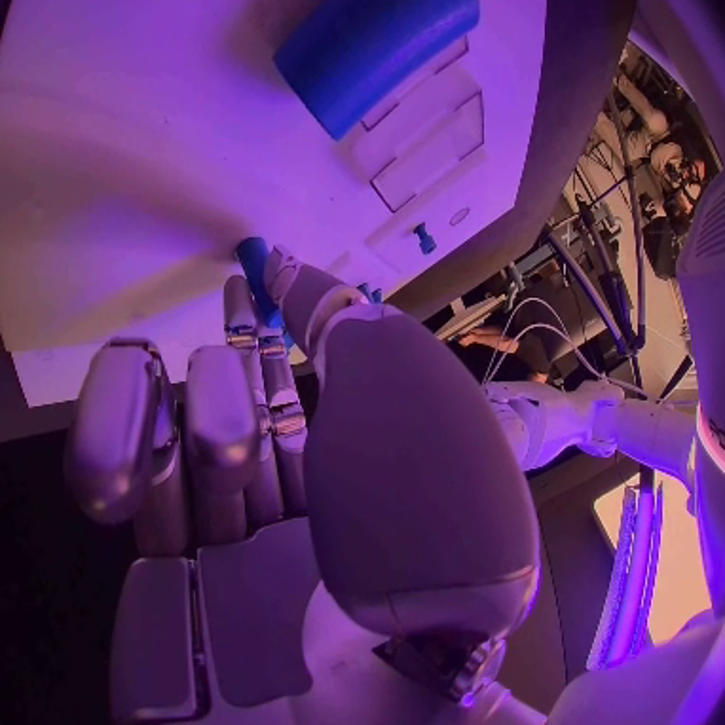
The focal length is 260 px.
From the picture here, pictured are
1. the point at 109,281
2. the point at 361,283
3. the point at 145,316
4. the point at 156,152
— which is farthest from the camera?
the point at 361,283

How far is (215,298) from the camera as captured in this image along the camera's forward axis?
15.6cm

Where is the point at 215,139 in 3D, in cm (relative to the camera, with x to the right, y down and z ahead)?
(-5.5, -7.1, 7.4)

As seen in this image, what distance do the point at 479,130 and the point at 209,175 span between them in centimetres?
13.7

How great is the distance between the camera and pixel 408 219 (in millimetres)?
193

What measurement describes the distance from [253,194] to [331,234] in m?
0.070

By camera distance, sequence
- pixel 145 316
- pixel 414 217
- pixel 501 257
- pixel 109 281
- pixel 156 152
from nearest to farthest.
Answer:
pixel 156 152 → pixel 109 281 → pixel 145 316 → pixel 414 217 → pixel 501 257

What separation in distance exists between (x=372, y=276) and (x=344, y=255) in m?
0.063

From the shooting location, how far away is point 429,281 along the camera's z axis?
16.02 inches

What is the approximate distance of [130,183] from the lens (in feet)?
0.206

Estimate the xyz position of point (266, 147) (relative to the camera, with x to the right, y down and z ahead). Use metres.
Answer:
(-0.039, -0.076, 0.091)

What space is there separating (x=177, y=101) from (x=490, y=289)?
1738 millimetres

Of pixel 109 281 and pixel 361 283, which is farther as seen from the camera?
pixel 361 283

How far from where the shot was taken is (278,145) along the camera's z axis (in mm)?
93

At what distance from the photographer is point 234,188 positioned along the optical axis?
0.325 feet

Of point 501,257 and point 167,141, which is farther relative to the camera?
point 501,257

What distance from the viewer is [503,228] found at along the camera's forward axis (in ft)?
1.144

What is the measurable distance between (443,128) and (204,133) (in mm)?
109

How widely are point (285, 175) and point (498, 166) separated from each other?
18.8cm

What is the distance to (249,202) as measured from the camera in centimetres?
11.1

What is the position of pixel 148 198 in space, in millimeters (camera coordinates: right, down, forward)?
(-86, -56, 74)

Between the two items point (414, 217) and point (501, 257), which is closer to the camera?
point (414, 217)

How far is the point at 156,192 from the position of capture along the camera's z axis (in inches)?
2.93
